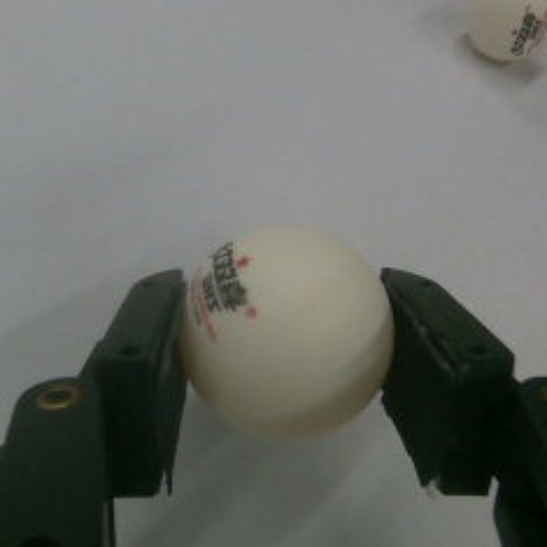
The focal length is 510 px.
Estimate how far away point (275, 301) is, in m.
0.075
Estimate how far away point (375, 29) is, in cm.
23.3
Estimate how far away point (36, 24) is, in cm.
19.9
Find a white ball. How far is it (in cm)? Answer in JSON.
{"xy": [285, 343], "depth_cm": 7.5}
